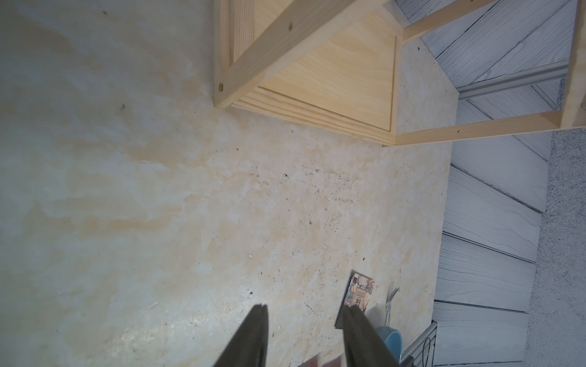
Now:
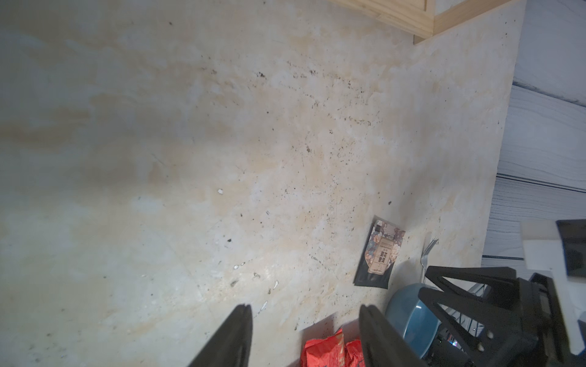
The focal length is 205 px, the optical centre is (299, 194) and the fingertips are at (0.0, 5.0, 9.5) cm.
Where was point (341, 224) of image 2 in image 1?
[328, 277]
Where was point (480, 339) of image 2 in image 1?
out of view
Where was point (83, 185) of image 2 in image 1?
[167, 256]
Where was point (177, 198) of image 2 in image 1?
[222, 262]
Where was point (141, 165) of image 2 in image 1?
[204, 240]
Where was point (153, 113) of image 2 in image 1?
[218, 204]
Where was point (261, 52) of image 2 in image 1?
[287, 161]
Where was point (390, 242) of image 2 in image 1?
[363, 291]
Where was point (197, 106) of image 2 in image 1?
[244, 198]
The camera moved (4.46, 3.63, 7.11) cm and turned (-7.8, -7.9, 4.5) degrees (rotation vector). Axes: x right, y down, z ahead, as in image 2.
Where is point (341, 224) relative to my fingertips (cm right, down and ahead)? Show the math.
Same point in image 1: (328, 277)
Lens distortion: small
With the camera's turn undone = (328, 277) rotated by (7.8, 7.9, -4.5) degrees = (361, 244)
Disparity in x = 361 - 341 = 20 px
Pixels from centre = 361 - 299 = 62 px
Depth = (focal length × move right - pixels from centre × move ahead) / disparity = (205 × 4.46 - 62 × 7.11) / 20 = (914.3 - 440.82) / 20 = 473.48 / 20 = 23.7 cm
Right of the camera ≈ 4.7 cm
Down from the camera ≈ 3.2 cm
From the fingertips = (right, down, depth) - fingertips = (4.7, 3.2, 23.7) - (0.0, 5.0, 9.5) = (4.7, -1.8, 14.2) cm
Between the fingers? no
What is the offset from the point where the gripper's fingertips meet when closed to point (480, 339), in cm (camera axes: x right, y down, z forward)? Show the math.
Same point in image 1: out of view, so can't triangulate
Estimated depth ≈ 19.1 cm
Right of the camera ≈ 16.9 cm
Down from the camera ≈ 12.6 cm
From the fingertips = (right, down, depth) - fingertips = (16.9, 12.6, 19.1) - (0.0, 5.0, 9.5) = (16.9, 7.6, 9.6) cm
Between the fingers? no
